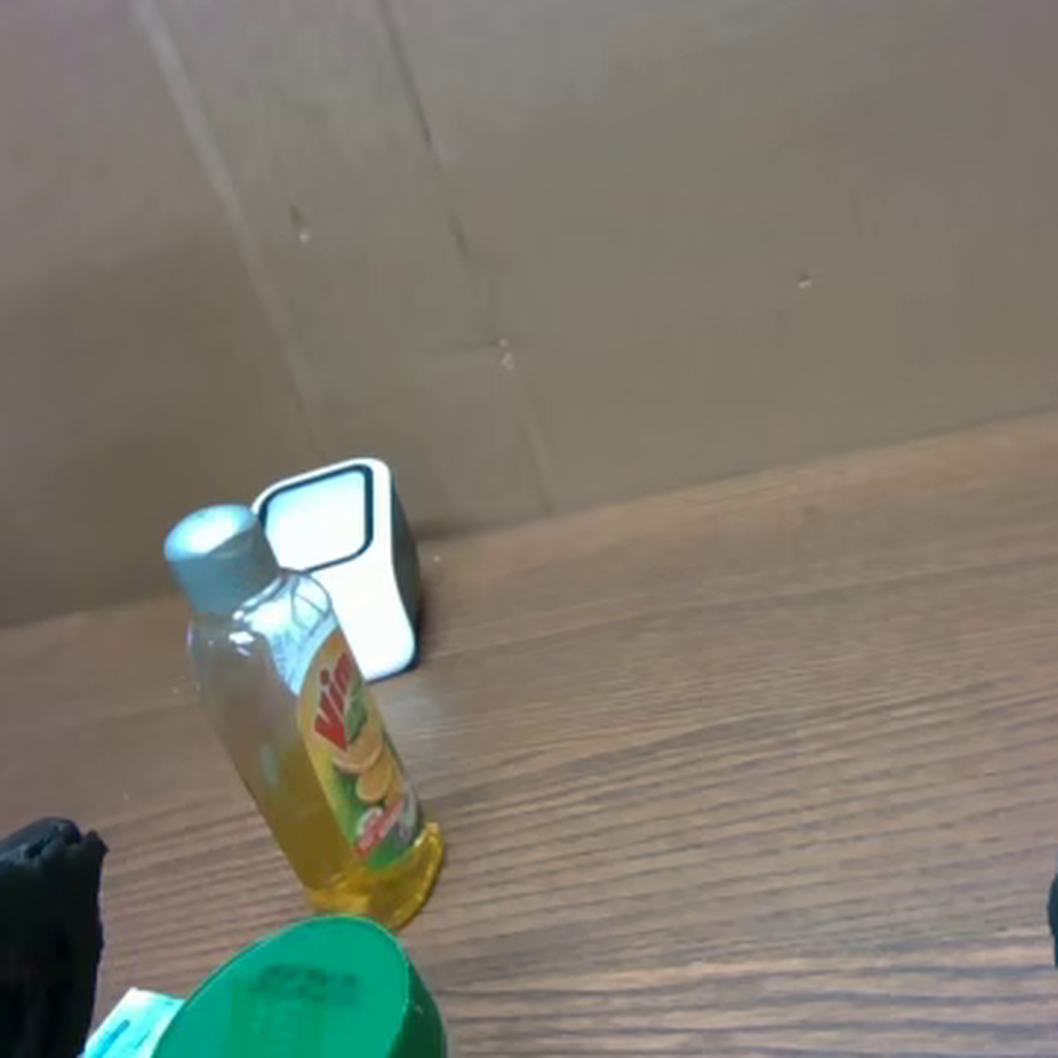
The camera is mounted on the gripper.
1. Estimate the bottle near column 286, row 692's real width, not how big it looks in the image. Round it.
I'd say 5 centimeters.
2. What distance separates the bottle near column 286, row 692 from the camera? Round it.
Looks like 31 centimeters.
3. How far back from the lens is the green-lidded jar near column 318, row 997? Round it.
I'd estimate 23 centimeters.
